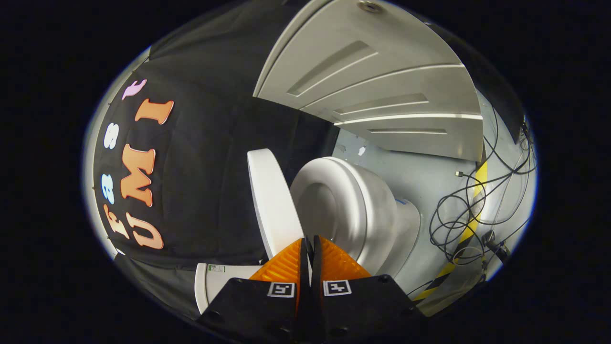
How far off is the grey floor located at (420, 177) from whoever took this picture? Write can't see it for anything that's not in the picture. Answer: Roughly 44.2 centimeters
